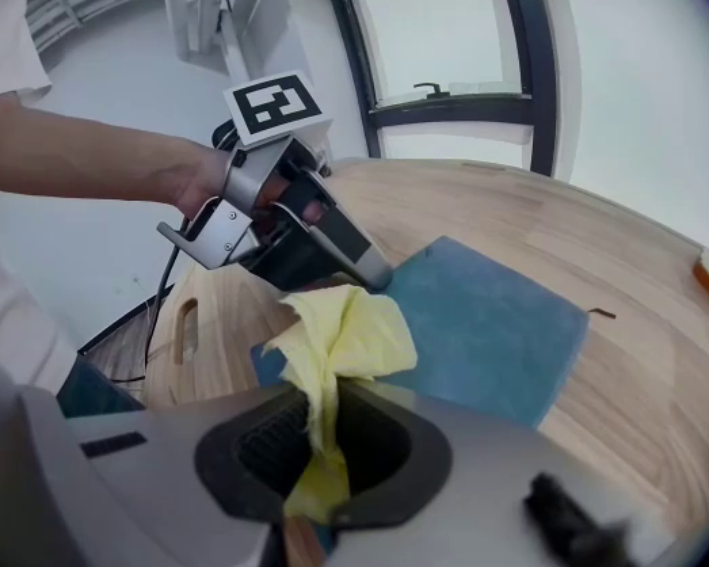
Compute the depth of the cloth located at column 338, row 338 in camera coordinates. Roughly is fine.
Answer:
108 mm
does the surface at column 218, row 352 sit closer to the lens than the surface at column 331, row 453 does
Write 1 for yes and 0 for no.
Answer:
0
What is the distance between the camera and the surface at column 259, row 259? Roughly is fine.
Answer:
169 mm
Is the distance from the camera to the surface at column 240, row 389 greater than the distance to the surface at column 244, row 414? Write 1 for yes and 0 for no.
Answer:
1
the depth at the surface at column 178, row 107? Roughly is fine.
Answer:
950 mm
